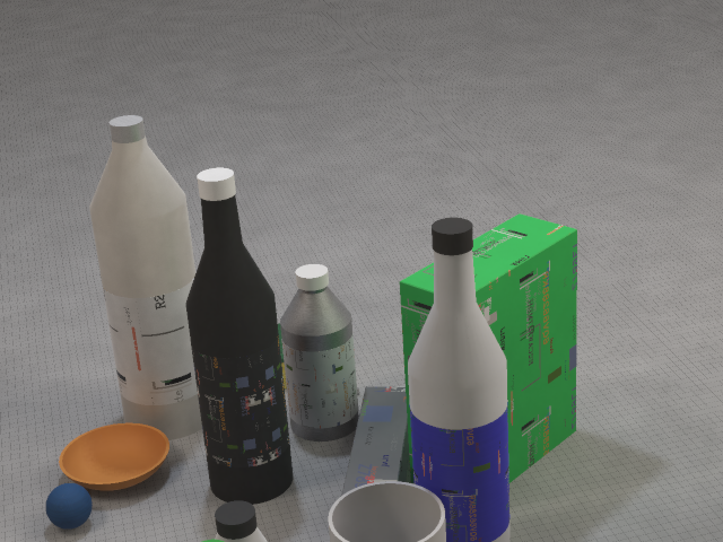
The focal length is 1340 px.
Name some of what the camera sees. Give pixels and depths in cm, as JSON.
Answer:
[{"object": "ball", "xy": [68, 506], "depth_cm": 115.7}, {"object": "bottle", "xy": [319, 359], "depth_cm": 124.0}]

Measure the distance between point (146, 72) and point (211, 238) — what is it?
136.3 cm

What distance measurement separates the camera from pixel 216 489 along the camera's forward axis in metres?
1.20

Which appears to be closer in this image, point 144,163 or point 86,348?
point 144,163

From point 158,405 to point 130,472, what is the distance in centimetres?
7.1

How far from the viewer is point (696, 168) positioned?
1837 millimetres

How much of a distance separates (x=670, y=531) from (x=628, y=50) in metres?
1.39

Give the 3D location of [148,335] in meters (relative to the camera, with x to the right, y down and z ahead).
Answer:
(-0.198, 0.060, 1.249)

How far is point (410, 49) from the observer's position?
2.44 m

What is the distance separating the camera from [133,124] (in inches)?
46.96

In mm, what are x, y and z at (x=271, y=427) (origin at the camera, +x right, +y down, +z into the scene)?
(-78, 137, 1172)

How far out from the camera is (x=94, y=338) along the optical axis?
1.50 metres

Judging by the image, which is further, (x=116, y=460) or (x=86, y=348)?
(x=86, y=348)

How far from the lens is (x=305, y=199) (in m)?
1.83

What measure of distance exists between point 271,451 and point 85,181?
872mm

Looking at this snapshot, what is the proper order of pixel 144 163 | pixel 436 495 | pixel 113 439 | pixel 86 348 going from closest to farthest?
pixel 436 495, pixel 144 163, pixel 113 439, pixel 86 348

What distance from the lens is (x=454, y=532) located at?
1.05 metres

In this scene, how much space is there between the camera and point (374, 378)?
1.38 m
